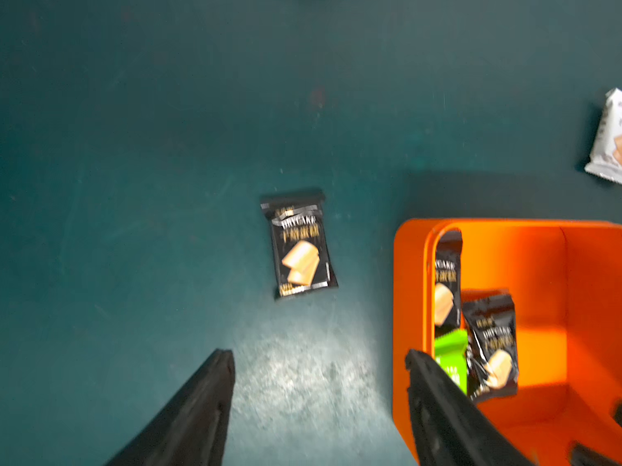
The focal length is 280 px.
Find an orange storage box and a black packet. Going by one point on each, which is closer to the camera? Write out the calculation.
Orange storage box: at (565, 266), depth ≈ 27.1 cm
Black packet: at (293, 213), depth ≈ 21.7 cm
Compare the depths: 21.7 < 27.1
Answer: black packet
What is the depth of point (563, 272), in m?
0.270
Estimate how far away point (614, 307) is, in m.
0.233
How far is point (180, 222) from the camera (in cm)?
21.7
